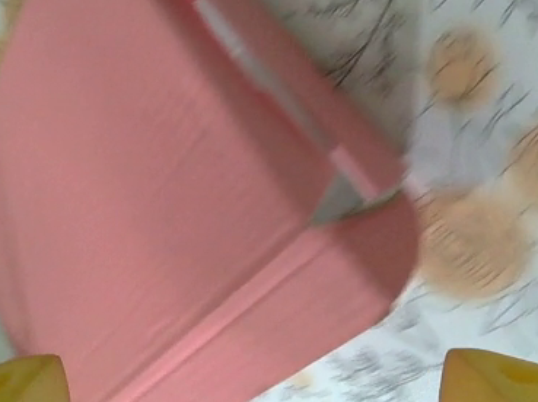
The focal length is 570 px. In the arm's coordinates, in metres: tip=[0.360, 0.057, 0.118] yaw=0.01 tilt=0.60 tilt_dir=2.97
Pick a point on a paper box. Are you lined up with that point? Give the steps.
Paper box: at (164, 171)
Where the gripper would land if it went straight down: (377, 247)
Error right in the image ≈ -0.068 m
Error up in the image ≈ 0.006 m
Image right, in the arm's axes = (cos(yaw), sin(yaw)) = (cos(0.01), sin(0.01)) = (1.000, 0.010)
Image up, in the arm's axes = (-sin(yaw), cos(yaw)) = (-0.010, 1.000)
Move = error right * image right + error up * image up = -0.068 * (1.000, 0.010) + 0.006 * (-0.010, 1.000) = (-0.068, 0.005) m
Target = tip + move = (0.360, 0.057) + (-0.068, 0.005) = (0.292, 0.062) m
Distance to move = sqrt((-0.068)^2 + 0.005^2) = 0.068 m
Lined up (within 0.02 m)? 0.068 >= 0.02, so no
